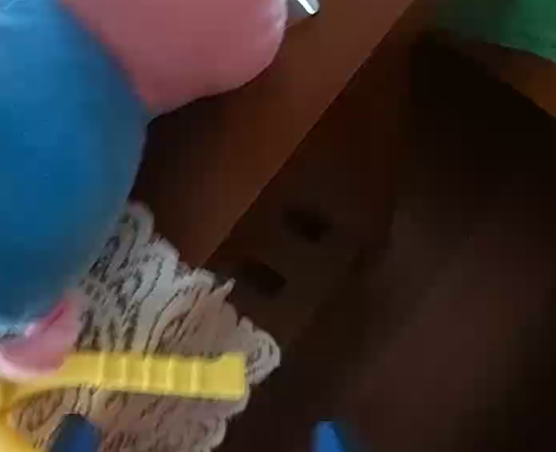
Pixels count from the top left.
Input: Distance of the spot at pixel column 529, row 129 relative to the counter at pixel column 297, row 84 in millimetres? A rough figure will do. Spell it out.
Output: Five hundred seventy-three millimetres
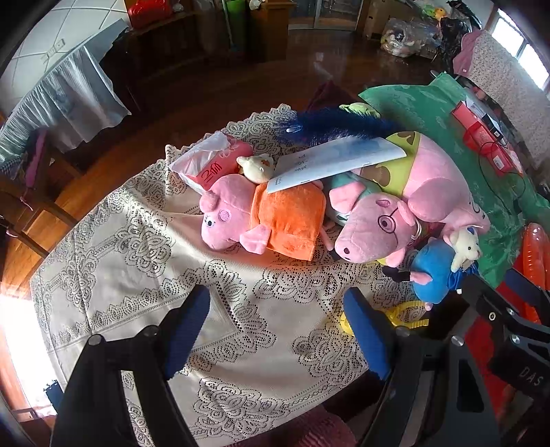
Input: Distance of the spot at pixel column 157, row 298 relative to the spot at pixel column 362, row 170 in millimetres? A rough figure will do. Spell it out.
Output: Three hundred ninety millimetres
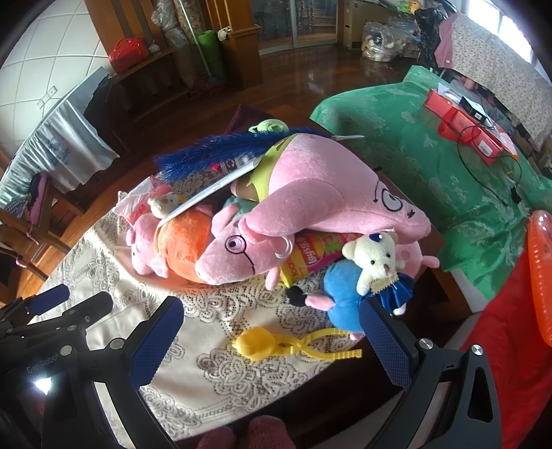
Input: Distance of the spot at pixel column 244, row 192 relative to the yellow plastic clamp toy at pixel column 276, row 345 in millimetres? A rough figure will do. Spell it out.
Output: Two hundred thirty millimetres
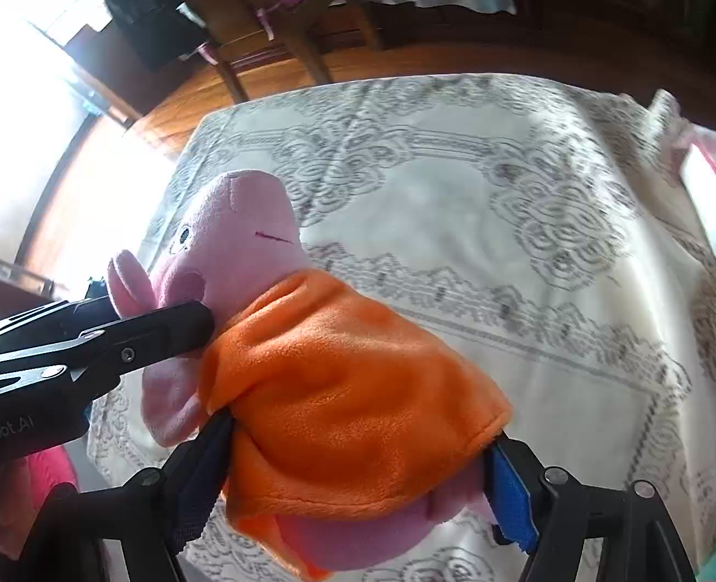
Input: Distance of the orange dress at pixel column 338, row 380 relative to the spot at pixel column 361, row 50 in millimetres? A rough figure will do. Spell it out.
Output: One thousand four hundred forty-eight millimetres
